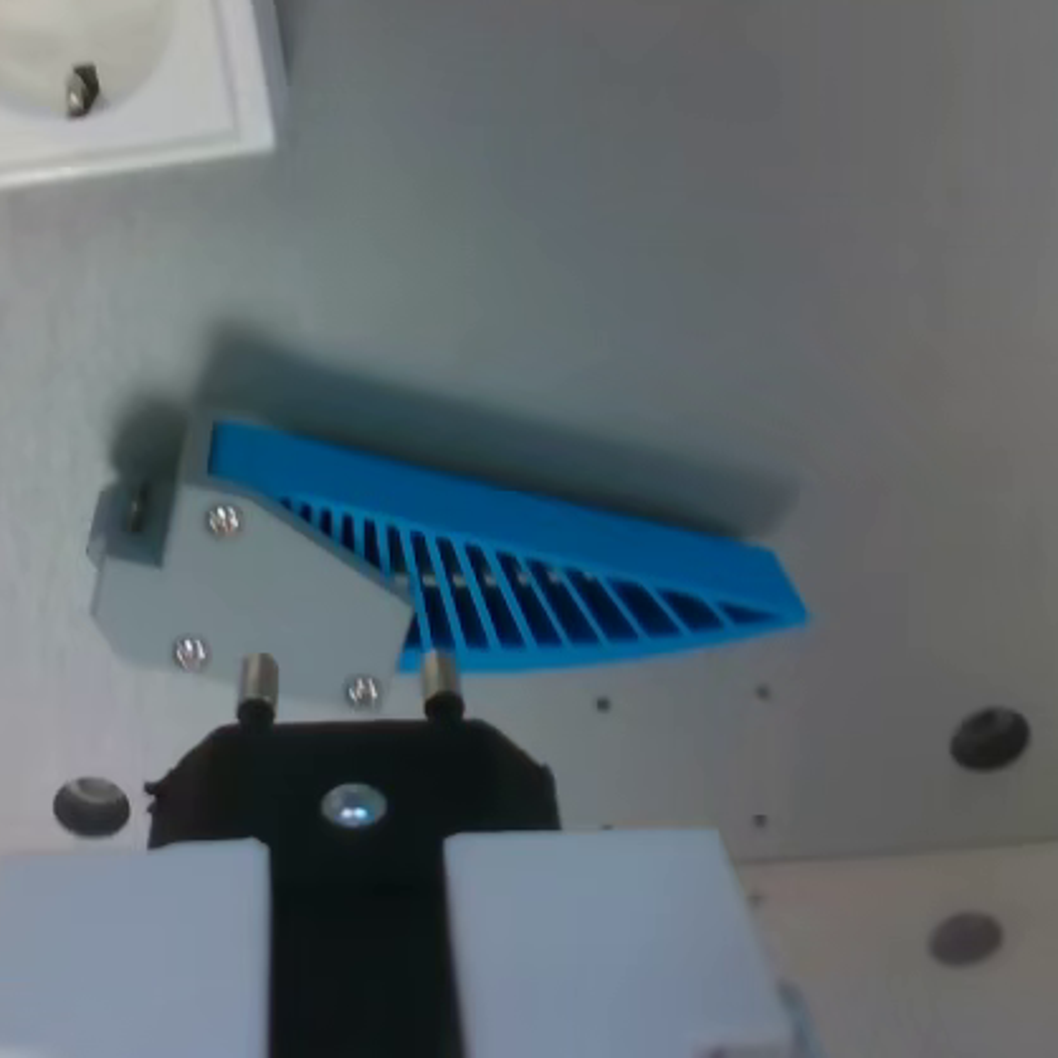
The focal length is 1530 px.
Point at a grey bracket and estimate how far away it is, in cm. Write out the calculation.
Position in the image: (203, 588)
Endpoints: (113, 487), (347, 702)
Apparent size = √((347 − 113)² + (702 − 487)²) = 318 px
Physical size ≈ 6.5 cm
Distance = focal length × physical size ÷ apparent size = 1530 × 6.5 ÷ 318 = 31.3 cm
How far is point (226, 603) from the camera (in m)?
0.297
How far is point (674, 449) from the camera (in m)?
0.328
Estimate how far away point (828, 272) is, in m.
0.310
